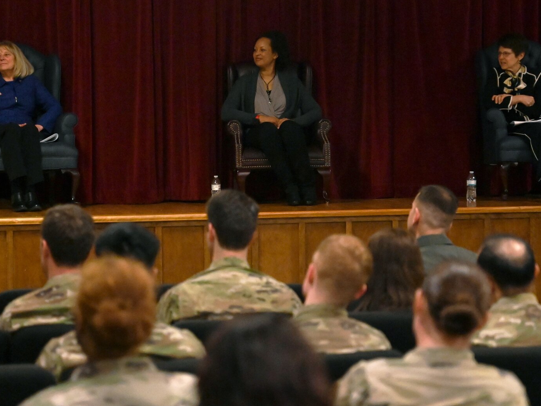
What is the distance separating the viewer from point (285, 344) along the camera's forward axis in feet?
8.82

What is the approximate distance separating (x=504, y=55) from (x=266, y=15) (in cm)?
182

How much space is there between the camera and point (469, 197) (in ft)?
41.7

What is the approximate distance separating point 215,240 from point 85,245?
0.63 metres

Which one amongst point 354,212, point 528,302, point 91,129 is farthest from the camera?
point 91,129

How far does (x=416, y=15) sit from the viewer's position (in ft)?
47.6

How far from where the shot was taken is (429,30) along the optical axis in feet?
47.8

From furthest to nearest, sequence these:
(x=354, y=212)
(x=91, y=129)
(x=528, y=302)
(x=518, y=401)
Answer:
(x=91, y=129), (x=354, y=212), (x=528, y=302), (x=518, y=401)

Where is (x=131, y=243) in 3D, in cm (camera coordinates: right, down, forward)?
(-41, 12, 601)

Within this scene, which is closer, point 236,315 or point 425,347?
point 425,347

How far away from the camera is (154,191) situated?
1410 centimetres

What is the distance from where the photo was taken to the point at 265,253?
1153 cm

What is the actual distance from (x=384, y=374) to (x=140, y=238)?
207cm

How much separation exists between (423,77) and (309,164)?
2.18 m

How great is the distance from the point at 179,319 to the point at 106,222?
5.32 m

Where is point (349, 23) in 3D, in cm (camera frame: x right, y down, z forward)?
(56, -127, 1442)

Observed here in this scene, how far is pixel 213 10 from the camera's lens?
46.2ft

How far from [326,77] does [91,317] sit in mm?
10592

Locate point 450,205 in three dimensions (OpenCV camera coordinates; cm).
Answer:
(70, 1, 793)

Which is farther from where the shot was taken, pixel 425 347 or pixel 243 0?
pixel 243 0

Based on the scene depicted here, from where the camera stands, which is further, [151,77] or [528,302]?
[151,77]

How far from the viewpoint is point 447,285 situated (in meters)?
4.26

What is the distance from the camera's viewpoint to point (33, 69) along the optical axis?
1326 centimetres
